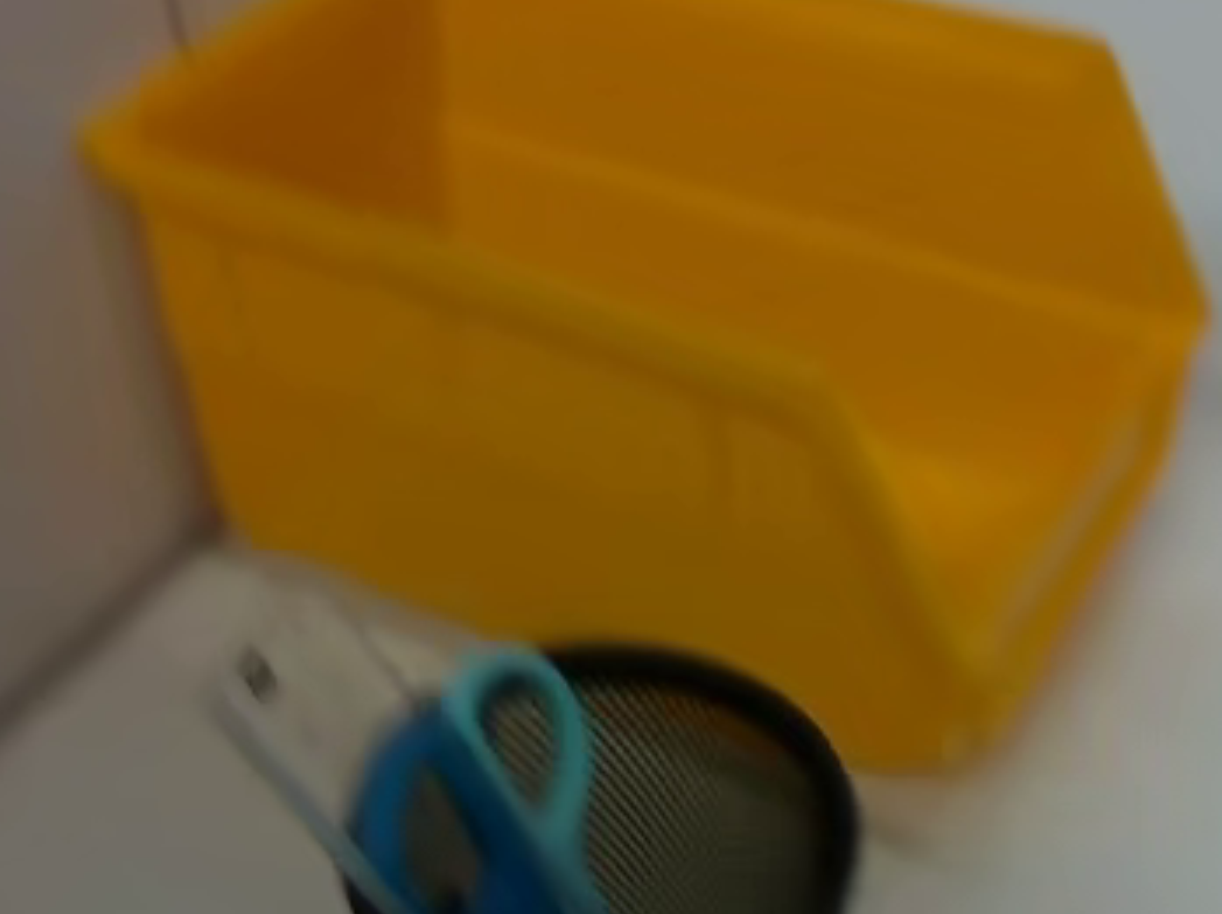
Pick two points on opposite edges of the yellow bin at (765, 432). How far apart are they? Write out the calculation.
True size ~ 24.8 cm
Edges: (131, 100), (1156, 467)
Apparent size = sqrt((1156 - 131)**2 + (467 - 100)**2) = 1089 px
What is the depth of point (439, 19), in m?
0.555
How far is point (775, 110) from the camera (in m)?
0.518
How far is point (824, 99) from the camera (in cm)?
51.0
